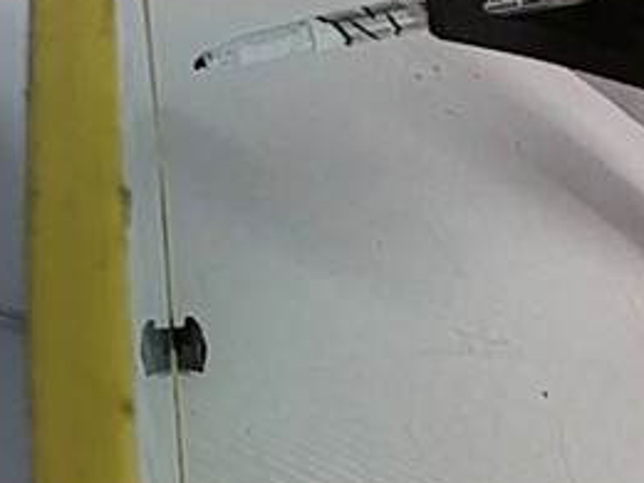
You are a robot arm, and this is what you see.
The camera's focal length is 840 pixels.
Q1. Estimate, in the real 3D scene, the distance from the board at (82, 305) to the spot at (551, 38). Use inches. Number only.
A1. 8.5

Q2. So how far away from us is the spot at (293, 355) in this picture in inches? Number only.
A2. 15.7

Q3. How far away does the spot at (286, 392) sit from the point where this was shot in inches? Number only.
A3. 15.1

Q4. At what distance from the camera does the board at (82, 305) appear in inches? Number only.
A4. 1.6

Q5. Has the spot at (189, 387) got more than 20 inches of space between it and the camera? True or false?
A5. false

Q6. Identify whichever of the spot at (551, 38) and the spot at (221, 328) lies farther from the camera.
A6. spot at (221, 328)

